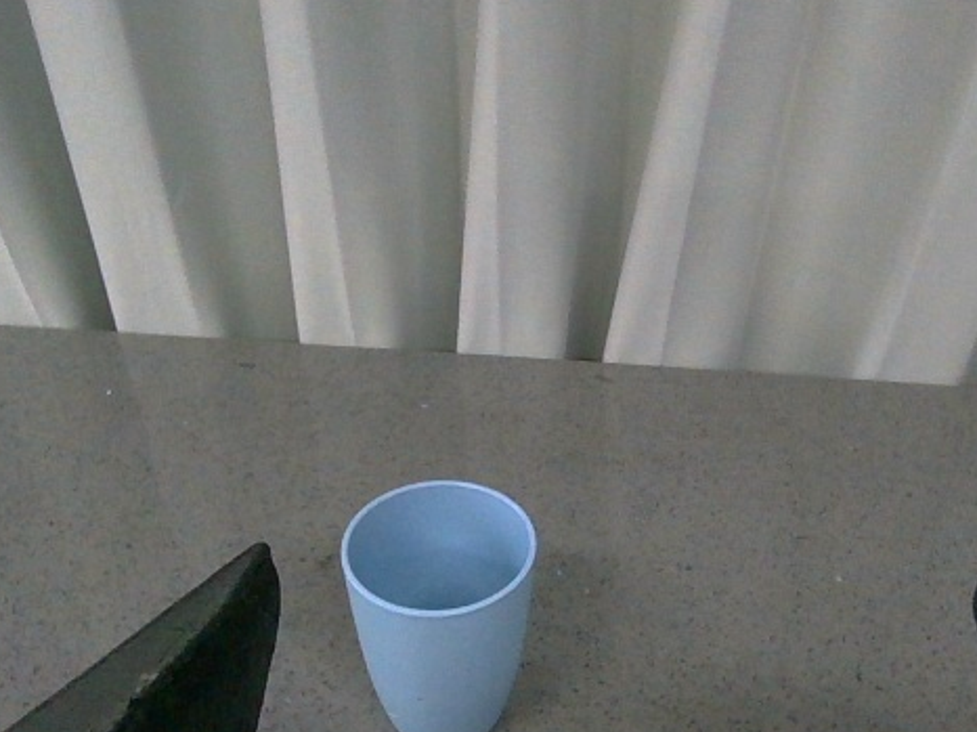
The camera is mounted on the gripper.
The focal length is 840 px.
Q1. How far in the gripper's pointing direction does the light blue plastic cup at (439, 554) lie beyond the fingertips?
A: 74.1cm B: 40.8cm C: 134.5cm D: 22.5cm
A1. D

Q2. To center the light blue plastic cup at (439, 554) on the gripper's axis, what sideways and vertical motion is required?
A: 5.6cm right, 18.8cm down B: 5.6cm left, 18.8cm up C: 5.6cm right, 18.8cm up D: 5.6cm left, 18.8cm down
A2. D

